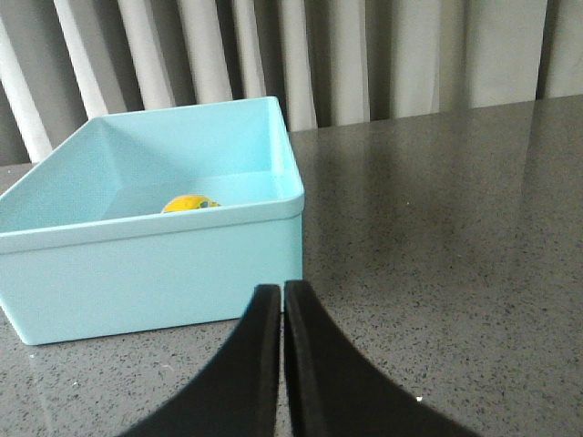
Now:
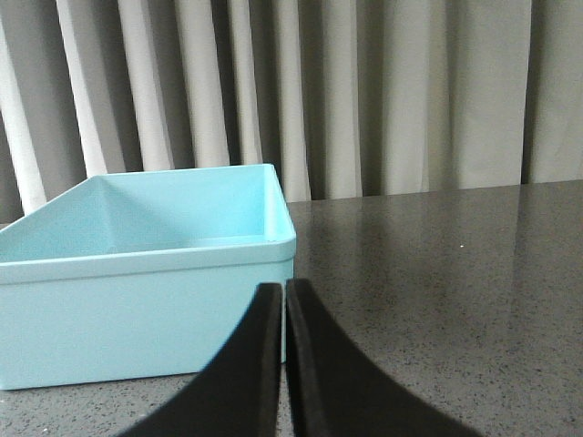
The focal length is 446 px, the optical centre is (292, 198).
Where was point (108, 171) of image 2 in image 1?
[108, 110]
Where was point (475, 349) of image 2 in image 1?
[483, 288]
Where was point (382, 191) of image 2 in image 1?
[390, 112]
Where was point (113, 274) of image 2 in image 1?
[122, 238]
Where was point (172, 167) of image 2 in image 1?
[173, 100]
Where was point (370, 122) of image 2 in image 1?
[377, 40]
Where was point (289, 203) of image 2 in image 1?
[294, 133]
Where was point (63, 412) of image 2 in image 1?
[90, 365]
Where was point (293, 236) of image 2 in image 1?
[301, 192]
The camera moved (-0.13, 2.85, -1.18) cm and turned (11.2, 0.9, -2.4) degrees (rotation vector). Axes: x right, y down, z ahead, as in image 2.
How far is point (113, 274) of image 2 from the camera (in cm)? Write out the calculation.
Match in image 1: (122, 238)
Lens distortion: small
Without the rotation = (122, 238) rotated by (-11.2, -0.9, 2.4) degrees = (104, 321)
Disparity in y = 321 - 274 = 47 px
Pixels from centre = 321 - 198 = 123 px
Depth = (focal length * move down - pixels from centre * move ahead) / disparity = (446 * 2.85 - 123 * (-1.18)) / 47 = (1271.1 - (-145.14)) / 47 = 1416.24 / 47 = 30.1 cm
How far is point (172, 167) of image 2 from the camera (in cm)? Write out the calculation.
Match in image 1: (173, 100)
Lens distortion: small
Without the rotation = (173, 100) rotated by (-11.2, -0.9, 2.4) degrees = (171, 184)
Disparity in y = 184 - 167 = 17 px
Pixels from centre = 184 - 198 = -14 px
Depth = (focal length * move down - pixels from centre * move ahead) / disparity = (446 * 2.85 - (-14) * (-1.18)) / 17 = (1271.1 - 16.52) / 17 = 1254.58 / 17 = 73.8 cm
